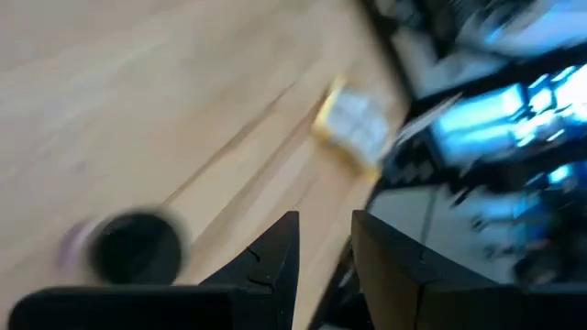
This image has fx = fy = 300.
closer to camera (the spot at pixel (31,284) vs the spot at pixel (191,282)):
spot at pixel (31,284)
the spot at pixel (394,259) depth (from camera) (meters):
0.069
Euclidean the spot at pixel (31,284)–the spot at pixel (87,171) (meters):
0.082
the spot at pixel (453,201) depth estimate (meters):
0.794
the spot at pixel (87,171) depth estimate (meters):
0.226
